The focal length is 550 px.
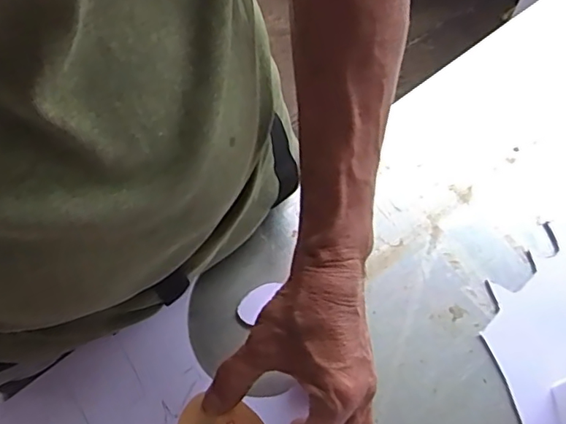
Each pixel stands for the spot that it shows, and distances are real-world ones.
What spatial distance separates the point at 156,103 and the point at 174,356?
0.793 feet

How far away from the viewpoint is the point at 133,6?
237 millimetres

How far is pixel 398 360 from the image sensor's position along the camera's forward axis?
0.432 meters

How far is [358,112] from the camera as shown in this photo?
1.086 feet

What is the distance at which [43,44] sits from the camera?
0.198m

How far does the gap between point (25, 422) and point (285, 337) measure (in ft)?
0.689

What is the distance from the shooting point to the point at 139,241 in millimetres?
269

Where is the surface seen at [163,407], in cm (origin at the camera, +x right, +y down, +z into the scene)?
(-9.1, 14.8, 40.0)

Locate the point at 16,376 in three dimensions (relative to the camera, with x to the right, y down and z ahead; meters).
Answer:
(-0.202, 0.124, 0.392)

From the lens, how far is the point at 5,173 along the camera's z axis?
0.727 feet

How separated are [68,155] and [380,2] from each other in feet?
0.638

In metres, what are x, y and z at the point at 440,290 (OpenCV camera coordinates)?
(0.128, 0.066, 0.461)

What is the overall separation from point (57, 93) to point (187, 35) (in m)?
0.070

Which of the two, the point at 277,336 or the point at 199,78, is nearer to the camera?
the point at 199,78

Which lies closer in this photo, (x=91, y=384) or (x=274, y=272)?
(x=91, y=384)

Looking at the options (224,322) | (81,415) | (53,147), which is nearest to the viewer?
(53,147)

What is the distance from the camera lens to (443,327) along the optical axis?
44.6 centimetres

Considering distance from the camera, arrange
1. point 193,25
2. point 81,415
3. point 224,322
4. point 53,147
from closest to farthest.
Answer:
point 53,147, point 193,25, point 81,415, point 224,322

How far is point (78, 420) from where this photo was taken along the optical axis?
39.0 centimetres

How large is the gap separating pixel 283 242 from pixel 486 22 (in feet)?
4.816

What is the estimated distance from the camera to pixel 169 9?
0.251 metres

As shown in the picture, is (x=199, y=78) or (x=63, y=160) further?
(x=199, y=78)
